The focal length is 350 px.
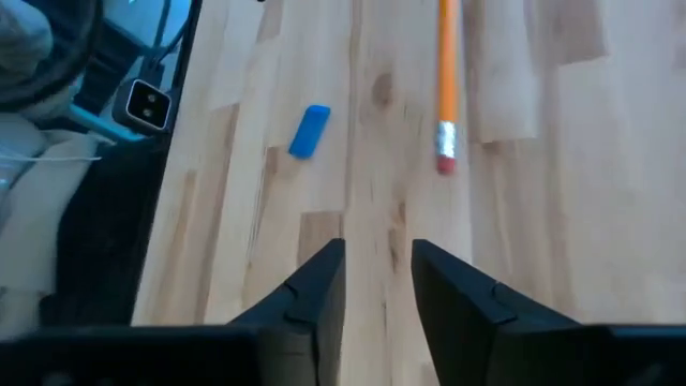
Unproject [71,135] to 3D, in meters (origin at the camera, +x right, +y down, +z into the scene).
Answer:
(-0.605, -0.125, 0.746)

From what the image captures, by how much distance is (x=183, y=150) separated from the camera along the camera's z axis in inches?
14.38

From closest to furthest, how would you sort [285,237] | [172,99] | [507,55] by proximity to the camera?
[507,55] → [285,237] → [172,99]

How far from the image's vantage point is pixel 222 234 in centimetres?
30.9

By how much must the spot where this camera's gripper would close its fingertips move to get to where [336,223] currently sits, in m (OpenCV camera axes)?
(-0.021, 0.004, 0.154)

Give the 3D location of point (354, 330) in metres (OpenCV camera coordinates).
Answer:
(0.003, 0.092, 0.234)

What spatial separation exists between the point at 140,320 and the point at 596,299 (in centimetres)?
36.1

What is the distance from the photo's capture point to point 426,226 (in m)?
0.23

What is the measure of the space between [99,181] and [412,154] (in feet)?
2.16

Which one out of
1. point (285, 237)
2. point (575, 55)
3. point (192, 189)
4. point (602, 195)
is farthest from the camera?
point (192, 189)

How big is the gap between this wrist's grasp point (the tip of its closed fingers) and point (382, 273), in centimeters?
13.3

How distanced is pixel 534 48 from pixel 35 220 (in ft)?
2.67

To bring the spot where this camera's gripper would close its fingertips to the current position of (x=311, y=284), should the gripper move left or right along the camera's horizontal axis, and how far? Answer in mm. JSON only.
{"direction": "left", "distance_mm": 19}

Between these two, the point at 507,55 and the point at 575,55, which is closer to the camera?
the point at 575,55

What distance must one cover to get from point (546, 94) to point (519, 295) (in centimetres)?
19.8

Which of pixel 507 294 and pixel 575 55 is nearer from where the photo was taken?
pixel 507 294

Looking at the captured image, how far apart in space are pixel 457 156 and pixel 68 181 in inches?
30.99

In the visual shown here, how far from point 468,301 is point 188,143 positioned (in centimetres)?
36.4

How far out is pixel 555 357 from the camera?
44 millimetres

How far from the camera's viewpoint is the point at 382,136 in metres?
0.27

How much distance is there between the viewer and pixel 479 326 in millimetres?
63

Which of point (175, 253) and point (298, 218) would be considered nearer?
point (298, 218)

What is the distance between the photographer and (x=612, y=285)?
182 millimetres

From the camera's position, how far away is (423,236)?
0.761 feet

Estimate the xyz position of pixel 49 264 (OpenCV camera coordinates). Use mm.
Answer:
(-535, 126, 613)

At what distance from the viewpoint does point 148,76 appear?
369 mm

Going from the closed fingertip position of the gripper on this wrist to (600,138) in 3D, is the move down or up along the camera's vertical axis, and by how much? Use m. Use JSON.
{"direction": "up", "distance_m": 0.051}
